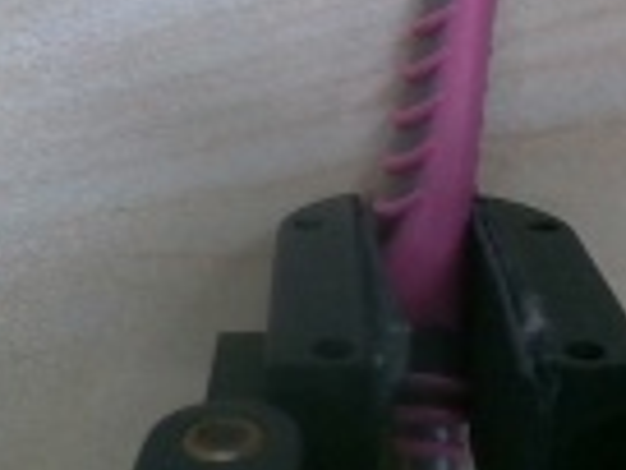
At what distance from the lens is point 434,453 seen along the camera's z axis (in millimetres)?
94

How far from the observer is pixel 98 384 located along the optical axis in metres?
0.111

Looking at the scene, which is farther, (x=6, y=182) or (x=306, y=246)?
(x=6, y=182)

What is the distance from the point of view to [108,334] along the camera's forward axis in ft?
0.363

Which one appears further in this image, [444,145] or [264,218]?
[264,218]

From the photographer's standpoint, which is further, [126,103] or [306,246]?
[126,103]

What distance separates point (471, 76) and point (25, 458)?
64mm

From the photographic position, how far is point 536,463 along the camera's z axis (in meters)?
0.075

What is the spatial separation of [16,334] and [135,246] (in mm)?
16

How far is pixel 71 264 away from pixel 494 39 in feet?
0.175

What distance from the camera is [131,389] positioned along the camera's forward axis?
11.1 centimetres

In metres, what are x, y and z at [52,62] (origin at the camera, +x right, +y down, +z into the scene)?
(-0.028, -0.019, 0.108)

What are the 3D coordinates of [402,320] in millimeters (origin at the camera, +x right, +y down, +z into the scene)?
(8, 8, 91)

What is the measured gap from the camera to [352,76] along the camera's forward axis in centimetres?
11.1

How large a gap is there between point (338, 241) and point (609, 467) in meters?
0.029

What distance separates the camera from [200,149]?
0.361 feet

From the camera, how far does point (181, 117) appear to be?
110 mm

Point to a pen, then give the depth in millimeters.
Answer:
[444,103], 95 millimeters
